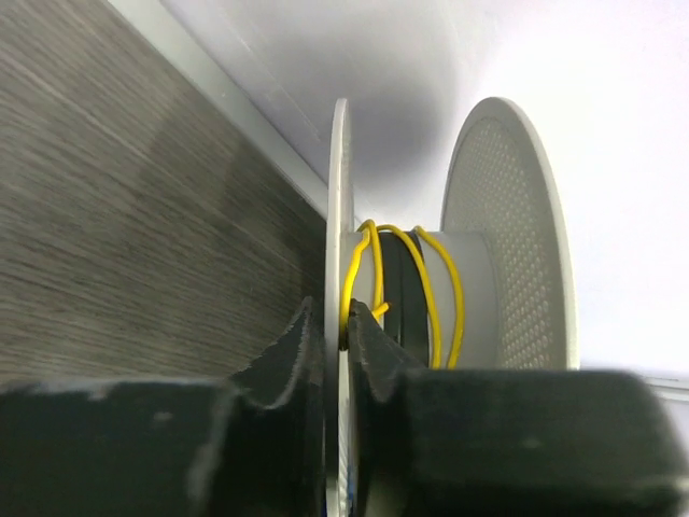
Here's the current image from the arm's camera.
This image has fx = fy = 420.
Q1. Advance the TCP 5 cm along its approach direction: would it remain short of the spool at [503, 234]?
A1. no

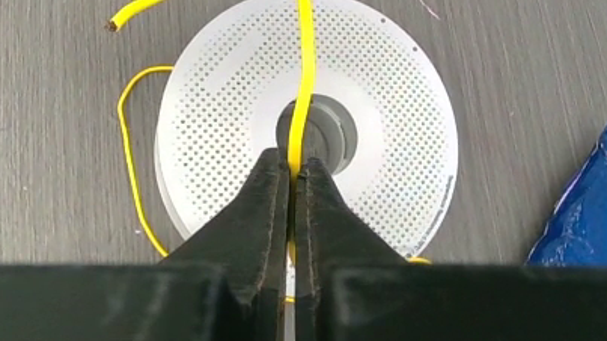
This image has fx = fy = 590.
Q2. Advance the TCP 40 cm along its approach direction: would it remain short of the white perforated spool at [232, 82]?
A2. no

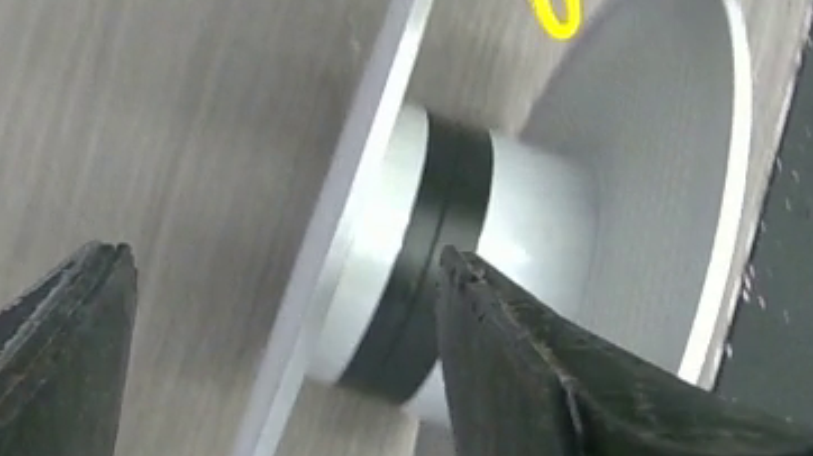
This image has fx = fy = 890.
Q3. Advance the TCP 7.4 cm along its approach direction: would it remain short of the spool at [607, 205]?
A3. no

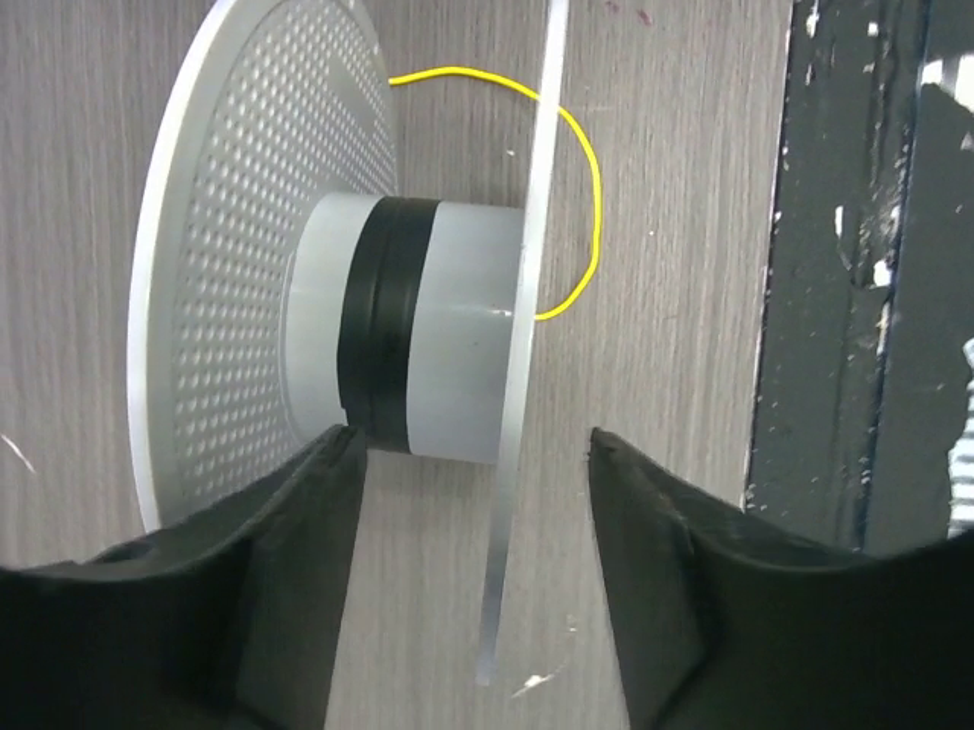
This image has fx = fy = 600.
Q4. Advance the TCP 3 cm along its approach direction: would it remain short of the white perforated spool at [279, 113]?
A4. yes

